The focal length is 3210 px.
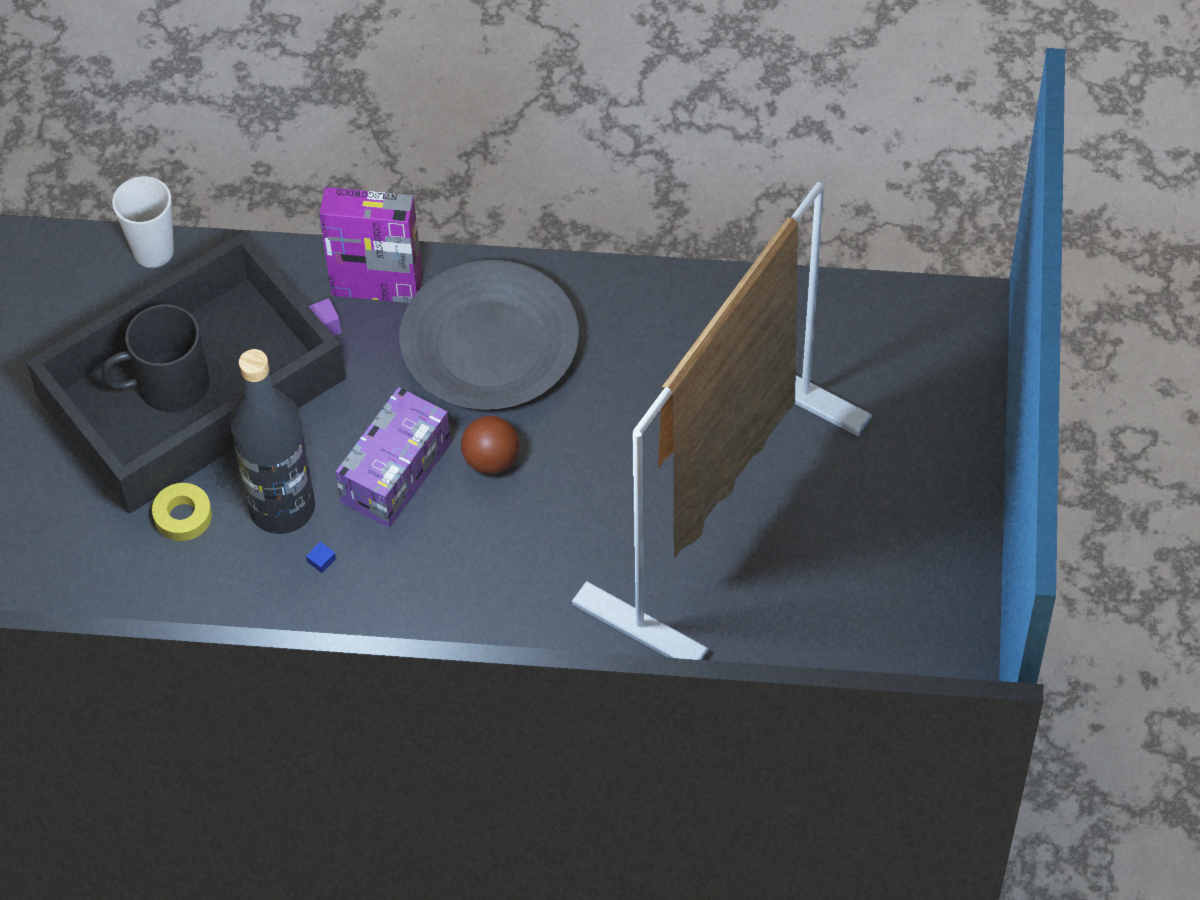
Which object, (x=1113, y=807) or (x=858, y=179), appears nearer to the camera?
(x=1113, y=807)

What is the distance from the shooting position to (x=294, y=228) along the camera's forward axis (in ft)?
16.092

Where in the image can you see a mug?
[163,359]

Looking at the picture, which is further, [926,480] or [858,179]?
[858,179]

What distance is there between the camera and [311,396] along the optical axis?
3.730m

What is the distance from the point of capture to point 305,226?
193.16 inches

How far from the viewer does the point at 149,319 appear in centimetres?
369.9

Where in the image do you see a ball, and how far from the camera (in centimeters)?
(490,445), 362.8 centimeters

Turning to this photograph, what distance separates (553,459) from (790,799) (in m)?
0.521

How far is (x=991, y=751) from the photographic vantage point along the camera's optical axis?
327.5 centimetres

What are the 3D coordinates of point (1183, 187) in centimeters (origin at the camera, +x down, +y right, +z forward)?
(-40.2, 89.3, 491.8)

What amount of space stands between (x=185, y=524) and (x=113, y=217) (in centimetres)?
139.2

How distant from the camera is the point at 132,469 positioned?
3.604m

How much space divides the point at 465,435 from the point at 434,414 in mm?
43

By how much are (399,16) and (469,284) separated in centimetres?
141.5

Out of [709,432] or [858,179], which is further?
[858,179]

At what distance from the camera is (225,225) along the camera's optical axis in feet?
16.108

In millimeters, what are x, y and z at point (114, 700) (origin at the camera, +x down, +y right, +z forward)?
(262, -507, 3355)

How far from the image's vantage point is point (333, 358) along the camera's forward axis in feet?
12.142
